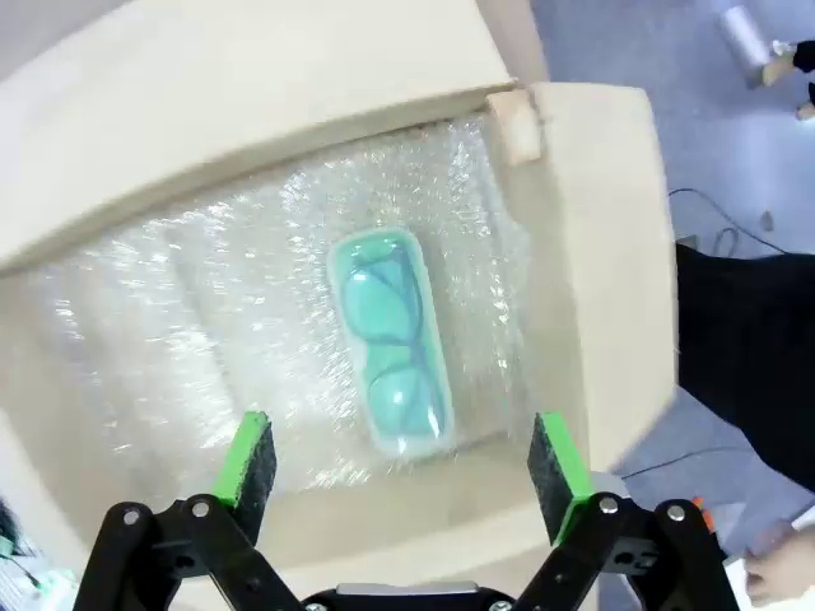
Teleop here, how wide is the mint green case so I can set the jaws? Tell me briefly.
Something like 5.0cm.
